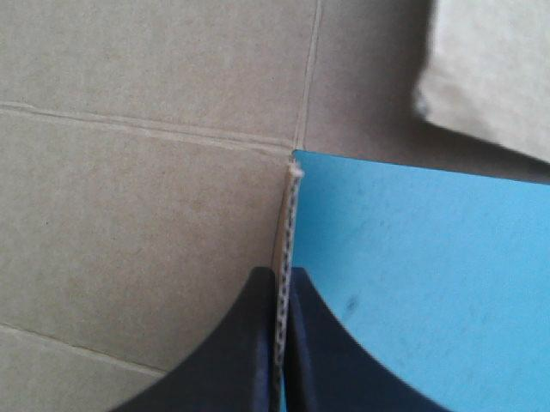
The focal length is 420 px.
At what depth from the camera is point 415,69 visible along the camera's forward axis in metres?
0.351

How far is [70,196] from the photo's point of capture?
284 mm

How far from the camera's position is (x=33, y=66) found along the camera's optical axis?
31.3cm

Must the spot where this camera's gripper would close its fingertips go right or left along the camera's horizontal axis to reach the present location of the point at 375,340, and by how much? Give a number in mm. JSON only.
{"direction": "right", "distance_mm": 65}

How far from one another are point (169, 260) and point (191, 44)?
0.171m

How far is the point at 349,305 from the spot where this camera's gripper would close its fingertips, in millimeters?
175

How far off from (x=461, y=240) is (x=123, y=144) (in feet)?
0.828

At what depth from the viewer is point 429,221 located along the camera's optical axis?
0.312 m

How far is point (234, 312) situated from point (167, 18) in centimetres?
30.6

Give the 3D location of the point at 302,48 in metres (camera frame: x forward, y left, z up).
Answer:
(0.347, -0.023, 0.112)

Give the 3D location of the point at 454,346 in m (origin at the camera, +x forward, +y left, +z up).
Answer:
(0.284, -0.120, -0.107)

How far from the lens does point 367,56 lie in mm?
352

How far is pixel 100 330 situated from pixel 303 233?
14.1 cm

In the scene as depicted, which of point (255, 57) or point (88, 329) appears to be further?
point (255, 57)

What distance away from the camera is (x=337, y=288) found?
11.27 inches

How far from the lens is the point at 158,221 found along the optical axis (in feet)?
0.936

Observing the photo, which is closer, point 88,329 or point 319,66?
point 88,329

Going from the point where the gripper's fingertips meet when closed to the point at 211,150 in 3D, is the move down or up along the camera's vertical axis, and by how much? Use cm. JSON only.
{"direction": "up", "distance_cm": 5.8}

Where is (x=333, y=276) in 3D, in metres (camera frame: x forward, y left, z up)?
(0.288, -0.040, -0.062)

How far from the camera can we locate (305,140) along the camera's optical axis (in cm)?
32.0

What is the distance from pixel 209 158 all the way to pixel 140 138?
51 millimetres

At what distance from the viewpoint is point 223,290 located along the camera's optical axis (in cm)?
27.5

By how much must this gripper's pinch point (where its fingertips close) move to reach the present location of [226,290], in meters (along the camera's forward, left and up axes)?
(0.153, 0.032, -0.036)
